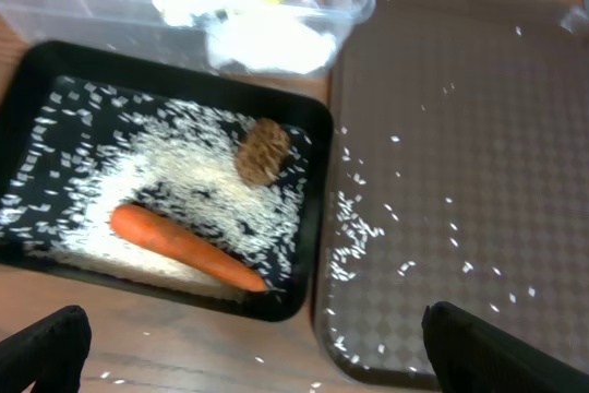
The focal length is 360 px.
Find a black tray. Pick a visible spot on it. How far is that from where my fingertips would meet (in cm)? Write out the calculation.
Where the fingertips would meet: pixel (254, 322), depth ≈ 9.5 cm
Black tray: pixel (55, 59), depth ≈ 31.7 cm
Forward = object depth − fingertip depth = 31.7 − 9.5 = 22.2 cm
Right of the fingertips ≈ -18.2 cm
Down from the fingertips ≈ -15.8 cm
Straight-line distance = √(forward² + right² + down²) = √(22.2² + (-18.2)² + (-15.8)²) = 32.8 cm
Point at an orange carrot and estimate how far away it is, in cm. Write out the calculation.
Pixel: (147, 229)
Edge pixels: (112, 214), (264, 282)
Size in the image = √((264 − 112)² + (282 − 214)²) = 167 px
Actual size ≈ 13.2 cm
Depth = focal length × actual size ÷ size in the image = 360 × 13.2 ÷ 167 = 28.5 cm
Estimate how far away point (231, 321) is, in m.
0.289
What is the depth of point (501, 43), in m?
0.383
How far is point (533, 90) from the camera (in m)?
0.368
